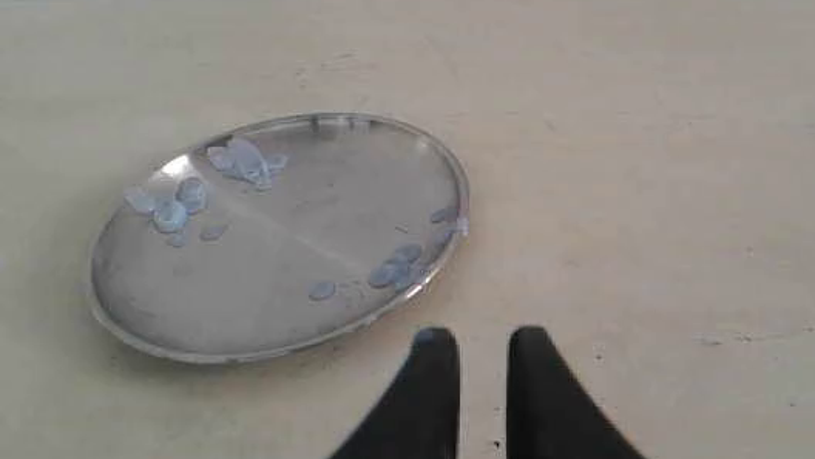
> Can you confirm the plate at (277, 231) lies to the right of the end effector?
no
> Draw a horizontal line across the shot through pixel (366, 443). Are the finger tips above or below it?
above
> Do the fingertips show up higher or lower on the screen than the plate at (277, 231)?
lower
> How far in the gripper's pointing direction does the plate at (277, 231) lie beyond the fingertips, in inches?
10.7 inches
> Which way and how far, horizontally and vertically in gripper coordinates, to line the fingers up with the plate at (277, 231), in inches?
4.4 inches left; 3.9 inches down
